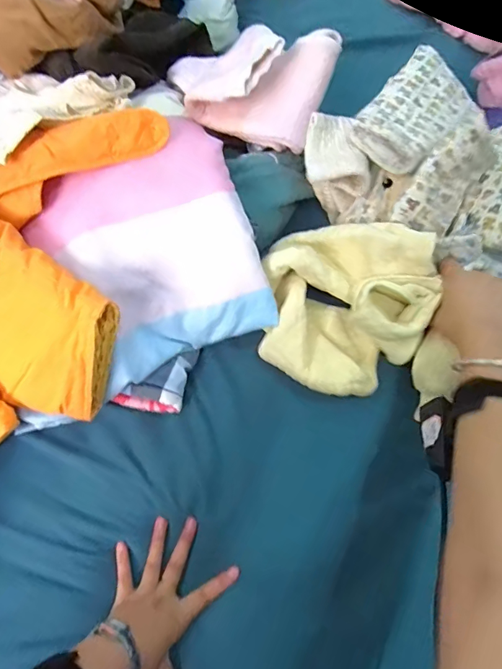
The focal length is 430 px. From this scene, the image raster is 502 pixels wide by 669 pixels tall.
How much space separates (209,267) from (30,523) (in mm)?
341

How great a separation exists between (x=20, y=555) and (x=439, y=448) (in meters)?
0.437

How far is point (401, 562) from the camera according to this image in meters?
0.417

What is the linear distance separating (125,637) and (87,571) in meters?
0.105

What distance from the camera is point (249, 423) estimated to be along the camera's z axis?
504mm

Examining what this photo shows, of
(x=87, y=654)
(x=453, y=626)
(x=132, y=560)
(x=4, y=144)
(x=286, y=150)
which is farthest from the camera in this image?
(x=286, y=150)

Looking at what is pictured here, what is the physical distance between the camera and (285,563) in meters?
0.456

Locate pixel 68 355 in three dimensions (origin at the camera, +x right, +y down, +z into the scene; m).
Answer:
(-0.173, 0.020, 0.410)

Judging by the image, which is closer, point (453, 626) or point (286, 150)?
point (453, 626)

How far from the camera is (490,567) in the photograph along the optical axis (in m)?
0.242

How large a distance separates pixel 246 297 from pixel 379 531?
0.281 meters

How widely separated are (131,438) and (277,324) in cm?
21.4

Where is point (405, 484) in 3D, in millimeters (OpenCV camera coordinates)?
(157, 154, 442)

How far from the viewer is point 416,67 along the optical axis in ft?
1.782

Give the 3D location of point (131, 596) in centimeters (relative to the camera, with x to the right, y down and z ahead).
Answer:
(-12.5, 27.5, 45.3)

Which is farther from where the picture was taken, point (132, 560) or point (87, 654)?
point (132, 560)

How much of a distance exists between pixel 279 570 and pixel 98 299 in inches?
13.17

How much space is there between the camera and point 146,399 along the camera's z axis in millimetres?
500

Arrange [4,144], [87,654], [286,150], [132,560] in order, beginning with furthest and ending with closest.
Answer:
1. [286,150]
2. [132,560]
3. [4,144]
4. [87,654]

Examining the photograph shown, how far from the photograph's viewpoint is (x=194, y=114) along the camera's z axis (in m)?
0.536

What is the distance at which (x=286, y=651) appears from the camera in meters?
0.424

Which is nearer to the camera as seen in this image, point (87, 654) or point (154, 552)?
point (87, 654)

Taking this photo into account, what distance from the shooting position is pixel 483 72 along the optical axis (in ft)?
2.146
